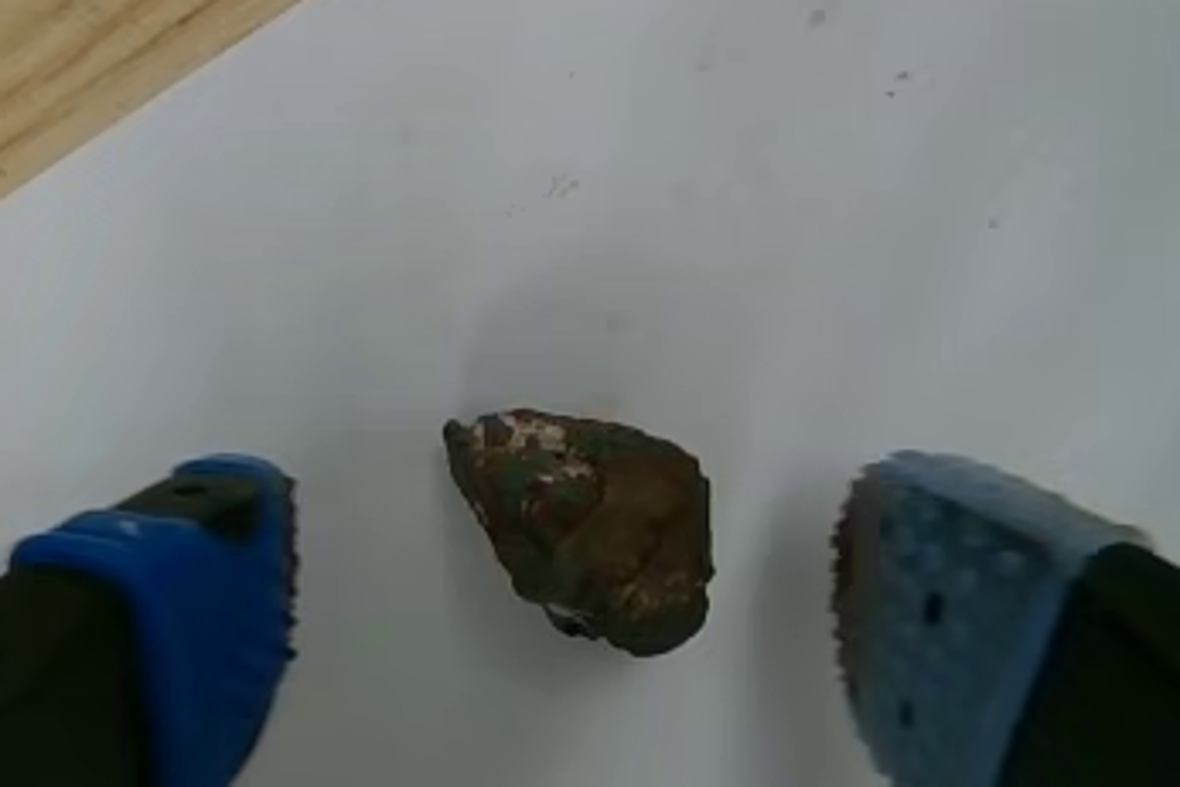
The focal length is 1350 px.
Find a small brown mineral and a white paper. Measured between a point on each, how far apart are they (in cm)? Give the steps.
Small brown mineral: pixel (588, 526), depth ≈ 11.3 cm
White paper: pixel (786, 127), depth ≈ 11.9 cm
Gap across the image ≈ 4.0 cm
Depth gap = 11.9 − 11.3 = 0.6 cm
Total distance = √(gap across the image² + depth gap²) = √(4.0² + 0.6²) = 4.0 cm
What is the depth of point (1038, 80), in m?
0.121
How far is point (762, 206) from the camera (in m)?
0.121
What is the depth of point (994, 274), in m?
0.127
